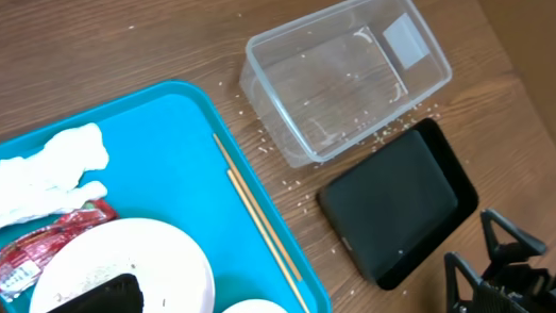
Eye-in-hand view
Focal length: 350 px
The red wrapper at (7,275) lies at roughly 35.1 cm from the camera.
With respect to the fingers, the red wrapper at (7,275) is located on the left.
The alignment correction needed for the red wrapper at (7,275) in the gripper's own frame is 30.8 cm left and 17.8 cm down.
